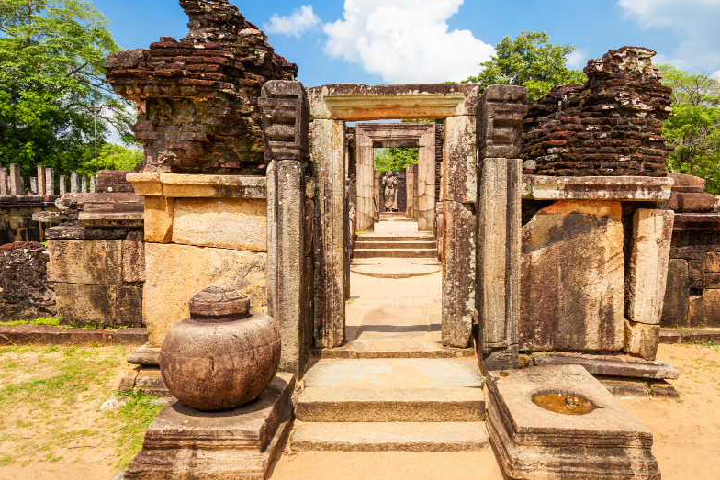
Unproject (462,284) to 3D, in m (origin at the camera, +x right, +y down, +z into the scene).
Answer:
(0.99, 0.42, 3.91)

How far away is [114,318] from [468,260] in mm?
4334

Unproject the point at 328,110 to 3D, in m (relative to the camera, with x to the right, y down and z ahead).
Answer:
(-0.29, -1.25, 4.02)

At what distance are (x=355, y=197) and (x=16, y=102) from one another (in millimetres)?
19248

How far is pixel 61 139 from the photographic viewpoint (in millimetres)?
22982

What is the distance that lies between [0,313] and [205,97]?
4.44 meters

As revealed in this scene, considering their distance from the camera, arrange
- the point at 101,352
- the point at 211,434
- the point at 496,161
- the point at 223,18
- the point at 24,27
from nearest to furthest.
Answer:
the point at 211,434, the point at 496,161, the point at 223,18, the point at 101,352, the point at 24,27

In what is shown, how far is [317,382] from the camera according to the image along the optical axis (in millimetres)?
3639

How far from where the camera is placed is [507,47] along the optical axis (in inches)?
929

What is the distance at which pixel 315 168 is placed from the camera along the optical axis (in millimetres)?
4051

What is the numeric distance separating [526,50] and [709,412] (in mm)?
24207

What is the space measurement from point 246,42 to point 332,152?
1.36 meters

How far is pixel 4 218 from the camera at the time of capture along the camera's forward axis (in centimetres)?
1279

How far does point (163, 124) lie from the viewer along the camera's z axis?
13.1 ft

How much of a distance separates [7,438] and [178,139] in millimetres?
2702

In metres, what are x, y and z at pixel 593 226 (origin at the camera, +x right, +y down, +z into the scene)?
(2.21, -0.13, 3.74)

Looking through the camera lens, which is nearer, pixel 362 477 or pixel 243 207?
pixel 362 477

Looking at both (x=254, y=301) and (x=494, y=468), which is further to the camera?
(x=254, y=301)

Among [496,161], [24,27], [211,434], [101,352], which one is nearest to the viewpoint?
[211,434]

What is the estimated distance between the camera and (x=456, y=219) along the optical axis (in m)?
3.87

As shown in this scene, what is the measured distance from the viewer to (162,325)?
3.94 meters

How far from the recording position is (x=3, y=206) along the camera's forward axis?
499 inches

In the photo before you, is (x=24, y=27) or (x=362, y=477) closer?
(x=362, y=477)
